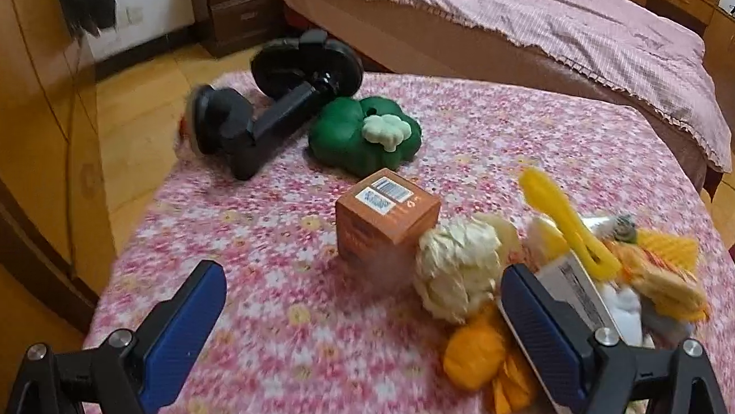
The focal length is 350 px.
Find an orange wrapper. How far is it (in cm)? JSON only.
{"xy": [478, 359], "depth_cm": 14.9}
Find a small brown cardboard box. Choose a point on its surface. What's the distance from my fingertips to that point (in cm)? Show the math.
Where the fingertips would meet: at (364, 257), depth: about 13.1 cm
Small brown cardboard box: at (387, 223), depth: about 17.7 cm
Forward = object depth - fingertip depth = 17.7 - 13.1 = 4.6 cm
Right of the fingertips: about 1.2 cm
Down from the fingertips: about -0.6 cm
Distance = sqrt(forward^2 + right^2 + down^2) = sqrt(4.6^2 + 1.2^2 + (-0.6)^2) = 4.8 cm
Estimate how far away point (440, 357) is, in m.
0.172
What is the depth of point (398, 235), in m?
0.171
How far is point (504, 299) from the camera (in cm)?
10.6
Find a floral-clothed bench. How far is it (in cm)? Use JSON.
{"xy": [313, 387], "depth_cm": 15.7}
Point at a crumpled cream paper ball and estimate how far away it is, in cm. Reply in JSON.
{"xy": [458, 271], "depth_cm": 16.3}
